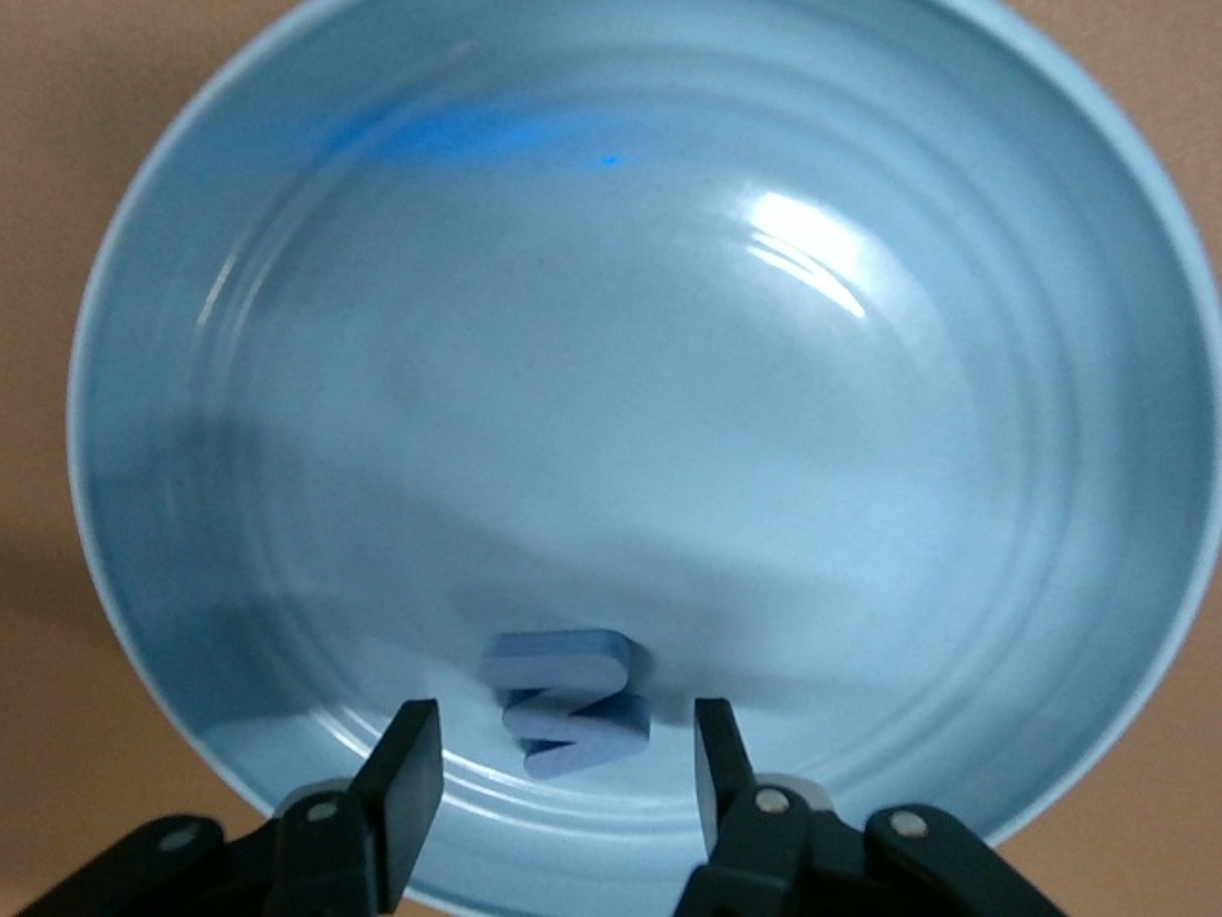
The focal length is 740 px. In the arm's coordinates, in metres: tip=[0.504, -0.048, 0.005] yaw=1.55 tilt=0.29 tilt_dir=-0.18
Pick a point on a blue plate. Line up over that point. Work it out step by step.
Blue plate: at (766, 339)
Spot straight below the gripper: (566, 730)
Offset right in the picture: about 0.038 m
Offset up in the picture: about 0.087 m
Picture right, in the arm's axes = (cos(yaw), sin(yaw)) = (cos(1.55), sin(1.55)) = (0.021, 1.000)
Picture up, in the arm's axes = (-sin(yaw), cos(yaw)) = (-1.000, 0.021)
Move = offset right * picture right + offset up * picture up = 0.038 * (0.021, 1.000) + 0.087 * (-1.000, 0.021) = (-0.086, 0.040) m
Goal = tip + move = (0.504, -0.048) + (-0.086, 0.040) = (0.418, -0.008) m
Length of the move = sqrt((-0.086)^2 + 0.040^2) = 0.095 m
Lined up to begin with (within 0.02 m)? 0.095 >= 0.02, so no
